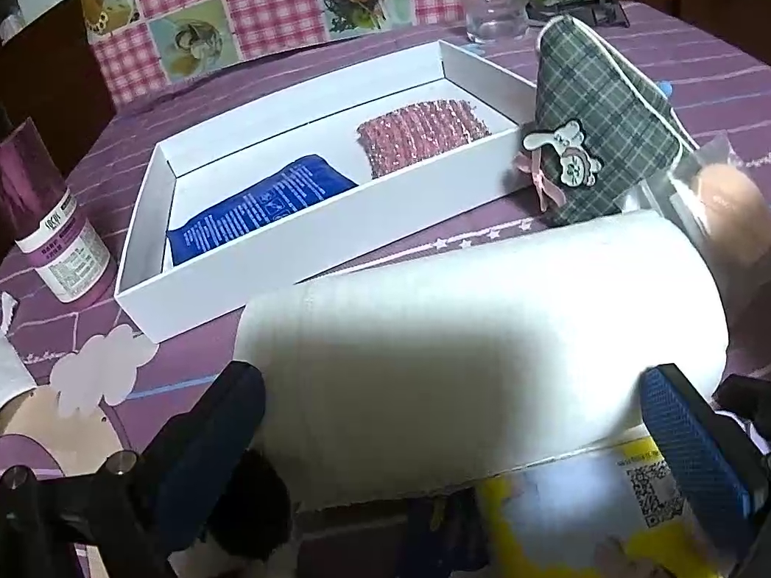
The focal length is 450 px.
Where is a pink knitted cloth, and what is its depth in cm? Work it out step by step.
Location: (423, 132)
Endpoints: (365, 151), (474, 111)
Size in pixels = sqrt((474 - 365)**2 + (151 - 111)**2) = 116 px
Real size ~ 7.8 cm
Depth = focal length * real size / size in pixels = 450 * 7.8 / 116 = 30.3 cm
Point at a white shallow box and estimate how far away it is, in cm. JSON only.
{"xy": [323, 227], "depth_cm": 21.1}
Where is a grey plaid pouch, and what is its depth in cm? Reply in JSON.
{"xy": [596, 124], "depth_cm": 18.4}
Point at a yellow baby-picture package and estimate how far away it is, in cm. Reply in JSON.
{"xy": [633, 559], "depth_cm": 8.8}
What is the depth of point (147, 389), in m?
0.181
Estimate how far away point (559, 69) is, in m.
0.181
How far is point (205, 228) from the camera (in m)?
0.270
